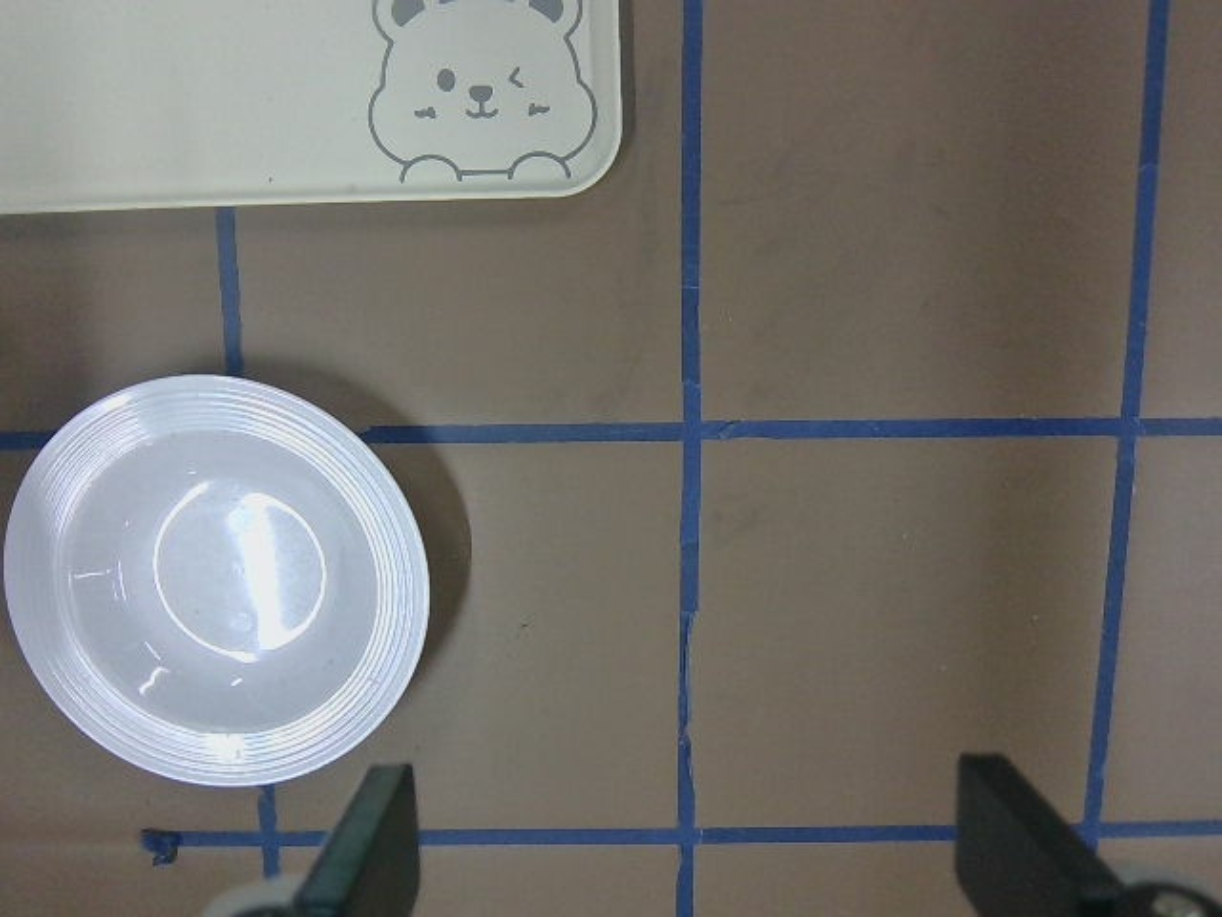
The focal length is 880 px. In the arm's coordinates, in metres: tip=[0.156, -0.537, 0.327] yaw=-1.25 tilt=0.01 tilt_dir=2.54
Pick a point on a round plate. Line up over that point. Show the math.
Round plate: pixel (218, 574)
Going straight down, the gripper lands at: (645, 504)
Offset right in the image ≈ -0.237 m
Offset up in the image ≈ -0.034 m
Image right, in the arm's axes = (cos(yaw), sin(yaw)) = (cos(-1.25), sin(-1.25)) = (0.315, -0.949)
Image up, in the arm's axes = (-sin(yaw), cos(yaw)) = (0.949, 0.315)
Move = offset right × image right + offset up × image up = -0.237 × (0.315, -0.949) + (-0.034) × (0.949, 0.315) = (-0.107, 0.214) m
Goal = tip + move = (0.156, -0.537) + (-0.107, 0.214) = (0.049, -0.323) m
Length of the move = √((-0.107)² + 0.214²) = 0.239 m
Lined up already (within 0.02 m)? 0.239 ≥ 0.02, so no
